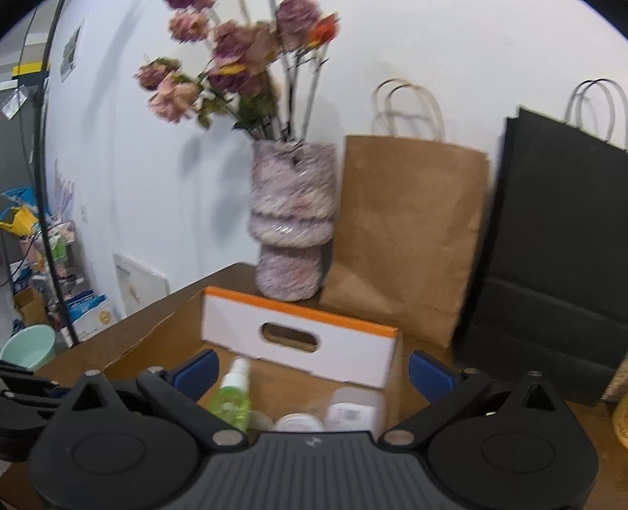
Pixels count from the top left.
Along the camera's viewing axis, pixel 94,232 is 108 cm out.
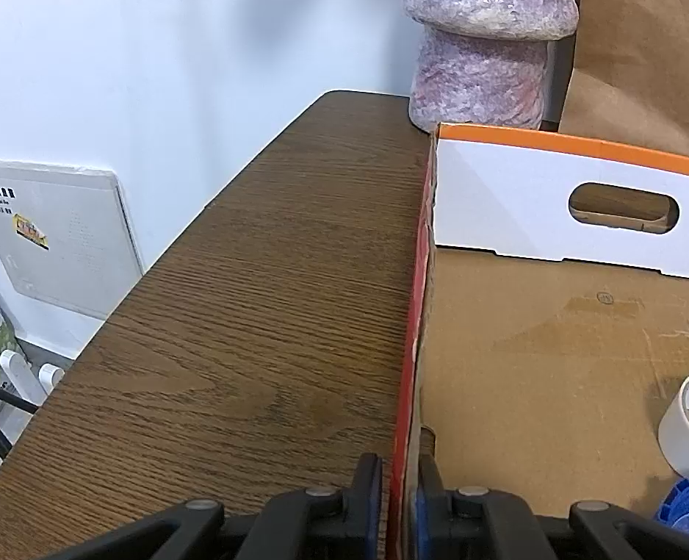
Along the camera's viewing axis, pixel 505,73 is 37 cm out.
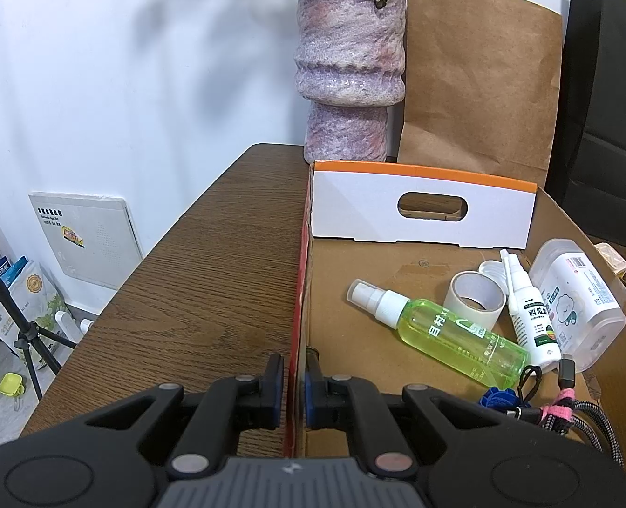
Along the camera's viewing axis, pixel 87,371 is 20 cm out.
